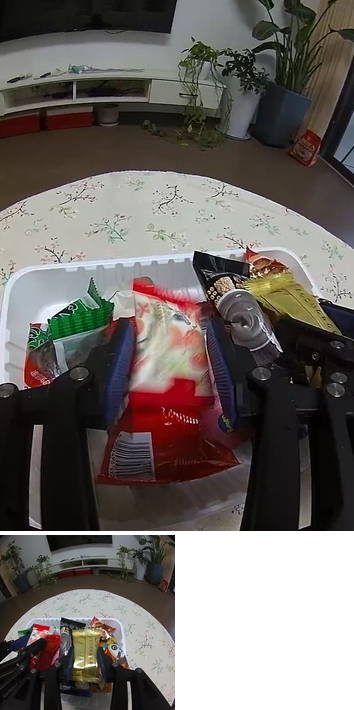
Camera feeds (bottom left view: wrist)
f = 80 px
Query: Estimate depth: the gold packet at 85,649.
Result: About 10.9 cm
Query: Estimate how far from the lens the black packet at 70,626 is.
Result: About 14.3 cm
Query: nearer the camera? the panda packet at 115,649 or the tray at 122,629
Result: The panda packet
